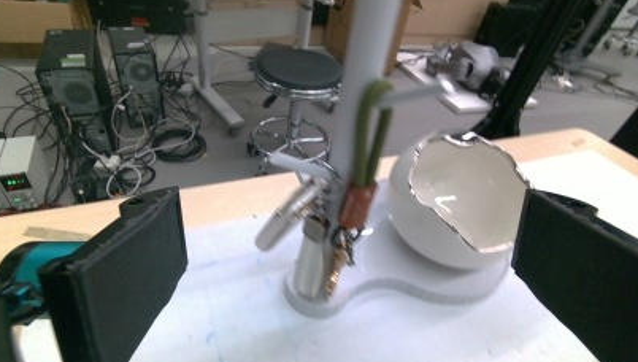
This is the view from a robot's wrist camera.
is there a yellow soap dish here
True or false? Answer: false
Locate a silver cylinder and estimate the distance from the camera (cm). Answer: (286, 219), 22 centimeters
